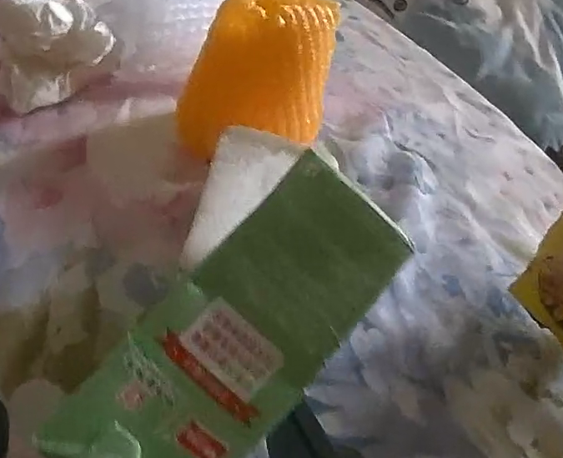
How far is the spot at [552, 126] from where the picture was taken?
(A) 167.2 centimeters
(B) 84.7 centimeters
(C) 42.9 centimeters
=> C
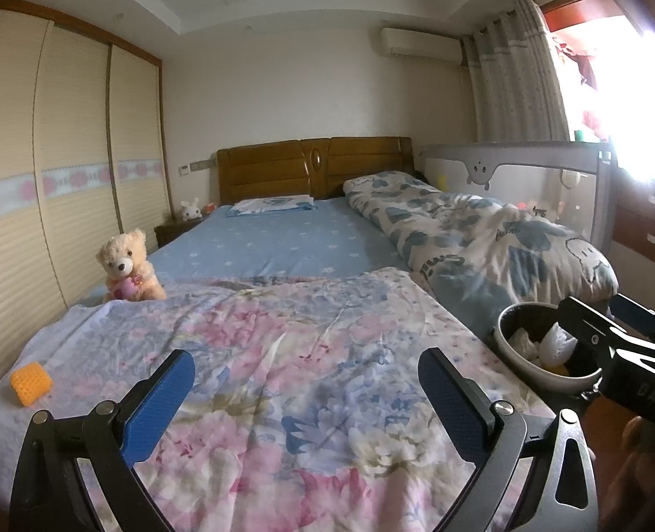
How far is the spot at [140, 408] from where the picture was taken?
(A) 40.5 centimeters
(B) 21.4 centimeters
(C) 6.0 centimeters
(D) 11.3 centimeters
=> C
